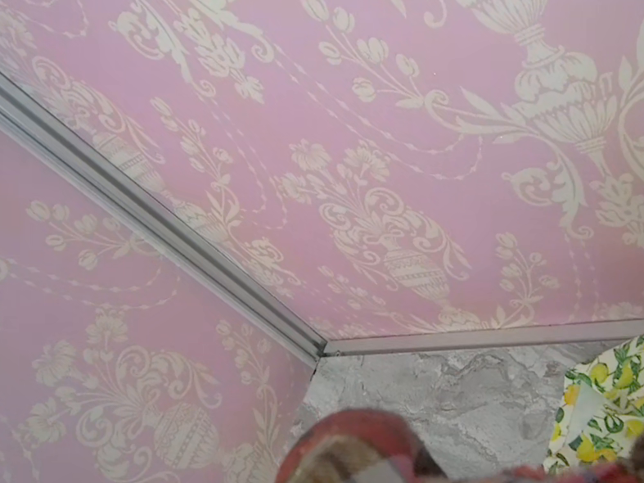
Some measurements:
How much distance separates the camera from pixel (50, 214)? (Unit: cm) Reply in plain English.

The estimated depth of pixel (50, 214) from the camera is 77.1 centimetres.

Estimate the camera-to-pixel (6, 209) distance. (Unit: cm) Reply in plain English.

In camera coordinates, pixel (6, 209) has a depth of 74.3 centimetres.

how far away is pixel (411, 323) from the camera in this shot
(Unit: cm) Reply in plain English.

In camera coordinates, pixel (411, 323) has a depth of 78.7 centimetres.

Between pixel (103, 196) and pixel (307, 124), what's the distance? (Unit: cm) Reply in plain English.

Measured in 3D, the distance from pixel (103, 196) to pixel (307, 124) is 36.3 centimetres.

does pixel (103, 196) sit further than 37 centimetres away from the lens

yes

